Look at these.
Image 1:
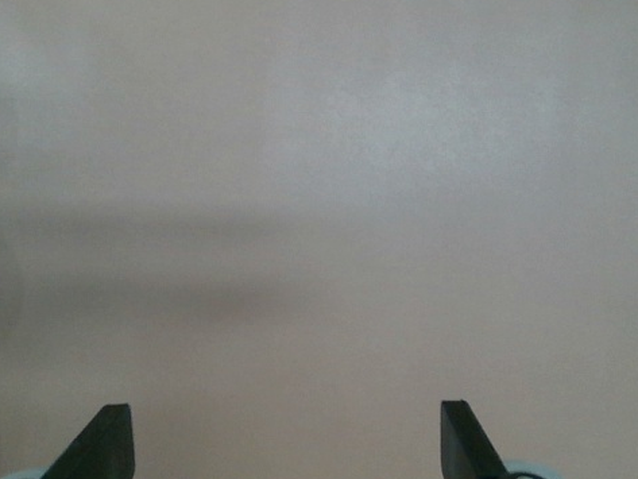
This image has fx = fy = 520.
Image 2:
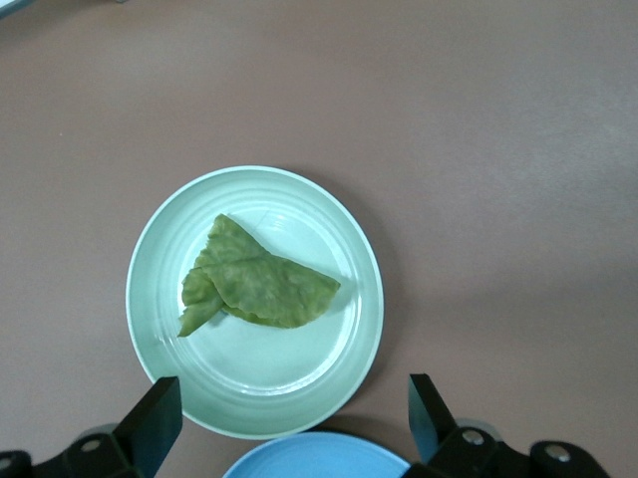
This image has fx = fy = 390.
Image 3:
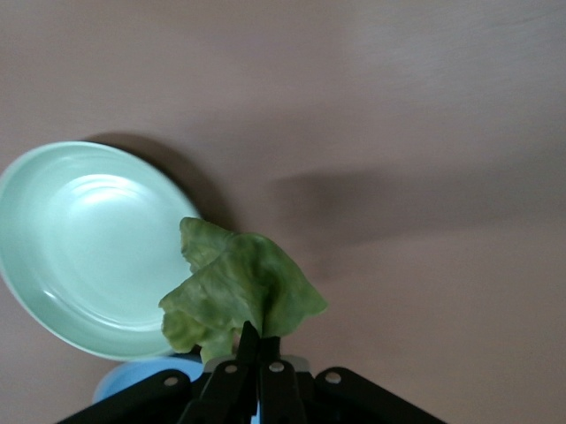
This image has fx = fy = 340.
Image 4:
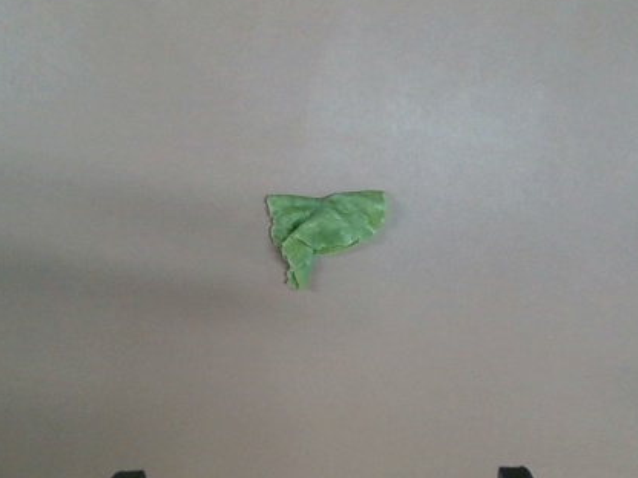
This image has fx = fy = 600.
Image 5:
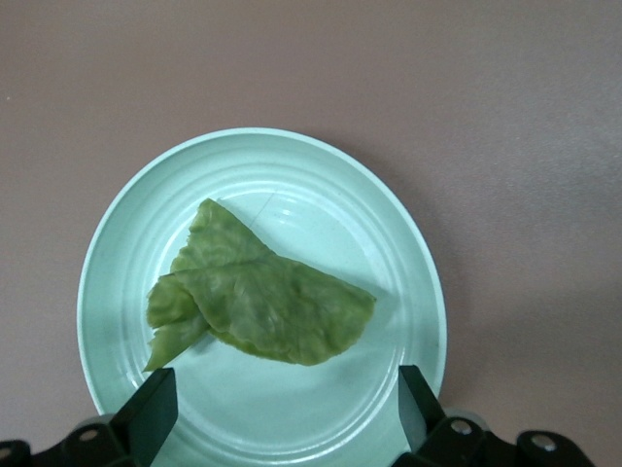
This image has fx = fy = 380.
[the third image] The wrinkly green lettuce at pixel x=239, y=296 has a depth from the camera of 0.153 metres.
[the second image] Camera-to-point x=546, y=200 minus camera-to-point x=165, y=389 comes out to 0.125 metres.
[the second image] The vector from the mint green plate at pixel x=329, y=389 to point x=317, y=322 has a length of 0.047 metres.
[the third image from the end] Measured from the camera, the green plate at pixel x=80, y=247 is 0.300 metres away.
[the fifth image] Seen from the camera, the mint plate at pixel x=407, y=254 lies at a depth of 0.177 metres.
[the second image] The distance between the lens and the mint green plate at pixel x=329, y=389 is 0.273 metres.
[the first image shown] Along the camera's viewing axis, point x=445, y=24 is 0.576 metres out.
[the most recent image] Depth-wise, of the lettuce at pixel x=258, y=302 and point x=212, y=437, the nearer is the lettuce at pixel x=258, y=302.
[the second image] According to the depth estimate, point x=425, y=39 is 0.279 metres from the camera.
